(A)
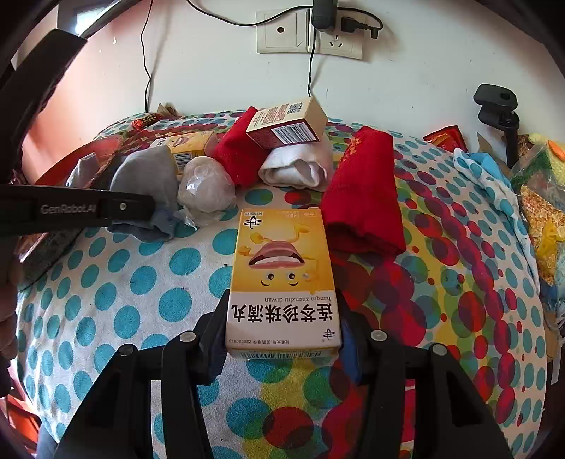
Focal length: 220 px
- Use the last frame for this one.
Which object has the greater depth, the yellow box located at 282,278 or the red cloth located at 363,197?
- the red cloth
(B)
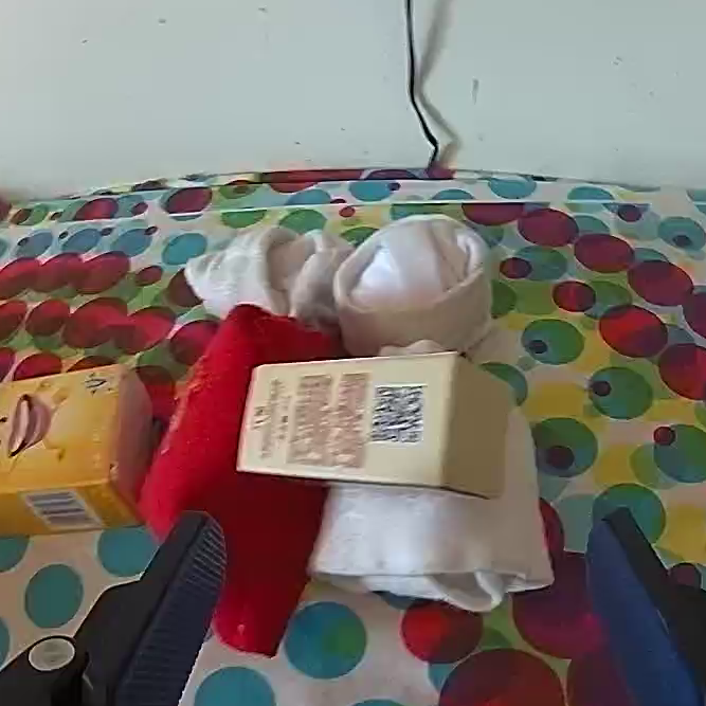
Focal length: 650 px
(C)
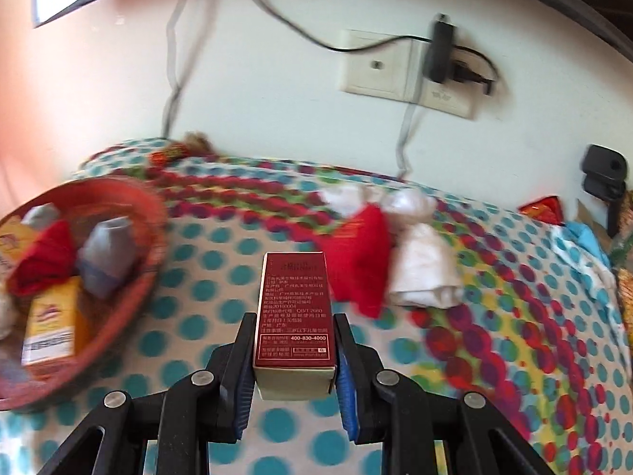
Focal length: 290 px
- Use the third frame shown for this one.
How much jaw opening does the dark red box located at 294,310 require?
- ~0.028 m
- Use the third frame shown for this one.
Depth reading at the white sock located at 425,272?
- ~0.215 m
